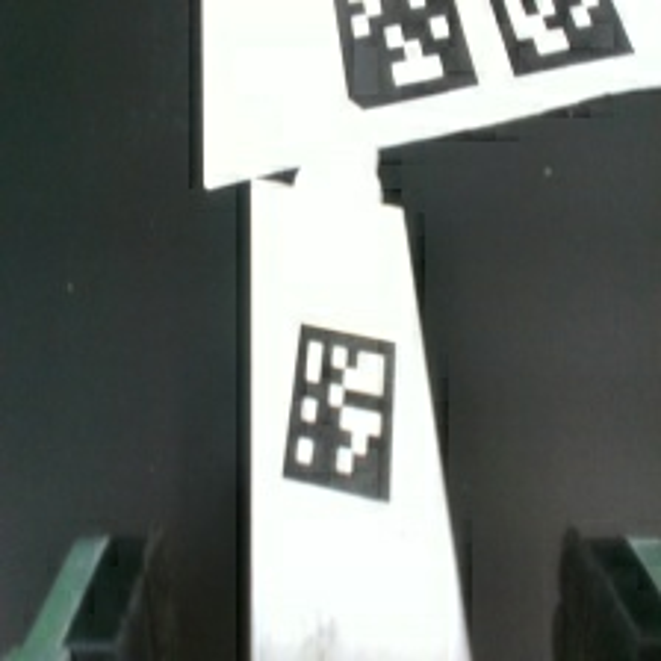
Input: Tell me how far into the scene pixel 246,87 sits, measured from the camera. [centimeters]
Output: Its depth is about 17.3cm.
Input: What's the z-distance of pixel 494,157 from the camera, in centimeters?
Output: 15.8cm, roughly.
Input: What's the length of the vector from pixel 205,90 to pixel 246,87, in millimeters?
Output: About 15mm apart.
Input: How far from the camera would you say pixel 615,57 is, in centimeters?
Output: Estimated at 17.5cm.
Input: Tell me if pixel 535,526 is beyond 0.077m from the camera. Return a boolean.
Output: True
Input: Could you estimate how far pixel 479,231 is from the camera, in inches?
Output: Roughly 5.8in from the viewpoint.
